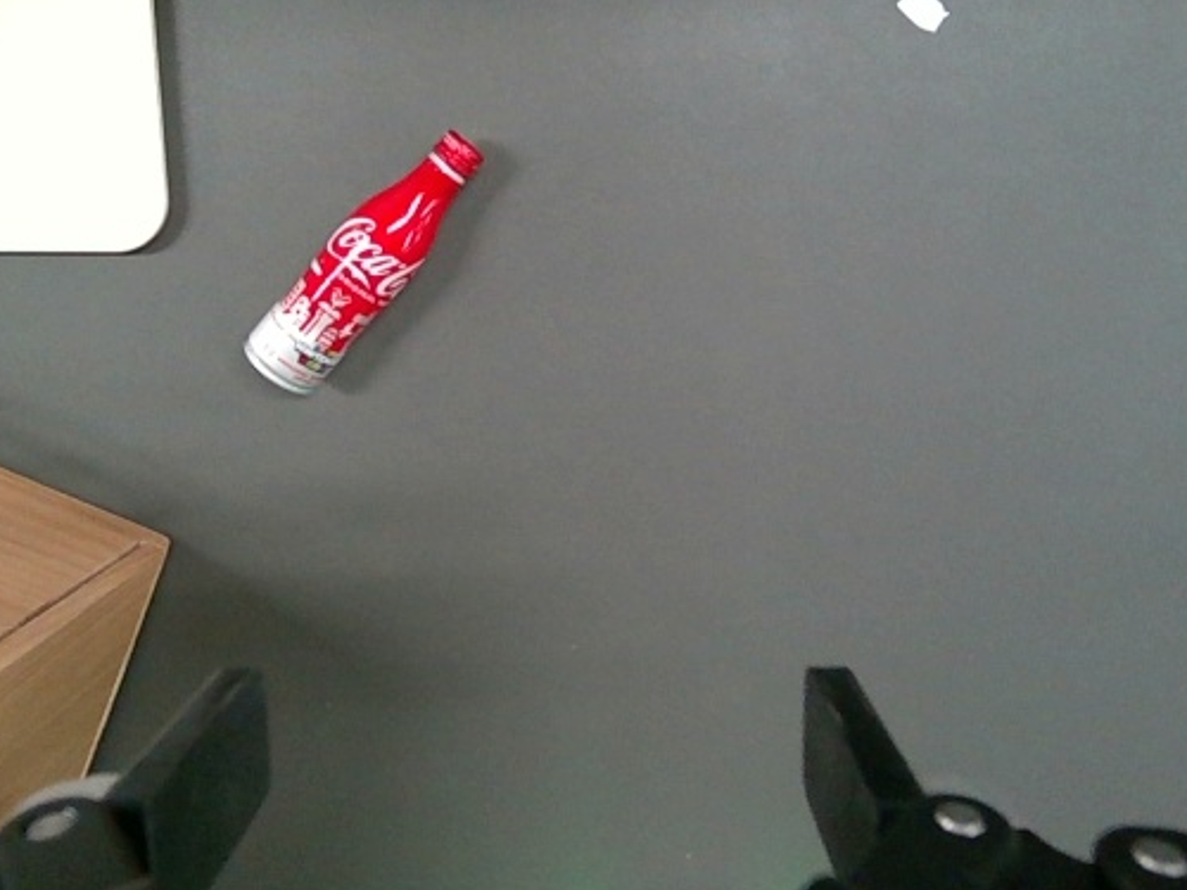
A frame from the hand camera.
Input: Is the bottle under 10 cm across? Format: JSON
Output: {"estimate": true}
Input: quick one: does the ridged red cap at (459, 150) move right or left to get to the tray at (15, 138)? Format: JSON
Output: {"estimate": "left"}
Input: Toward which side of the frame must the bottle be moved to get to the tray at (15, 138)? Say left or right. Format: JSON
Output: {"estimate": "left"}
